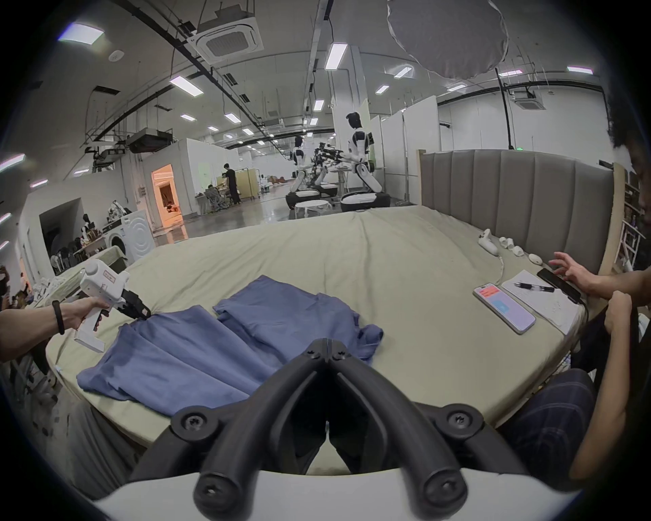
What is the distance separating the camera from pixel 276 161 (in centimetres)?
722.2

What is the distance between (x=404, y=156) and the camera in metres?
2.99

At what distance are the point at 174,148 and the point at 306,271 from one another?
822.2cm

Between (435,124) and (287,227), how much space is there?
8.409 feet

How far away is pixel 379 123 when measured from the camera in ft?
11.68

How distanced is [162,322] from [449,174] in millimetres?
1256

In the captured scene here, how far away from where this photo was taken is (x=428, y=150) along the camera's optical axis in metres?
2.29

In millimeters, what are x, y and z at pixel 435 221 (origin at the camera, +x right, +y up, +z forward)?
(519, 186, 803)

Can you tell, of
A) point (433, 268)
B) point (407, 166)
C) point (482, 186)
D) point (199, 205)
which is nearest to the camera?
point (433, 268)

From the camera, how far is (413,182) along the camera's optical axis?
295.0 cm

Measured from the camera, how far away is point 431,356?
0.23m

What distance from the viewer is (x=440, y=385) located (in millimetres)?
189

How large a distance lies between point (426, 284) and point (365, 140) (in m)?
2.41

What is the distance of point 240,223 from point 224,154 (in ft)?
18.31

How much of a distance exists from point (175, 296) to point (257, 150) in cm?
841.0

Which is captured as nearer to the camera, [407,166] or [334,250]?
[334,250]

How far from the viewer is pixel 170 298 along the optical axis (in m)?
0.43

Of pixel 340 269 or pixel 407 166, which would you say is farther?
pixel 407 166

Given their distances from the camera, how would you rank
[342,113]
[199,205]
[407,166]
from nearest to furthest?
[407,166] → [342,113] → [199,205]

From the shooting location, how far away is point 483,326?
0.828ft

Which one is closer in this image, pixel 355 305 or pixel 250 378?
pixel 250 378

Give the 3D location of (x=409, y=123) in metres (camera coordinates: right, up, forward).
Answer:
(1.417, 2.295, 2.508)

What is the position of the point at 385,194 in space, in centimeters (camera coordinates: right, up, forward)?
(86.1, 94.0, 256.7)
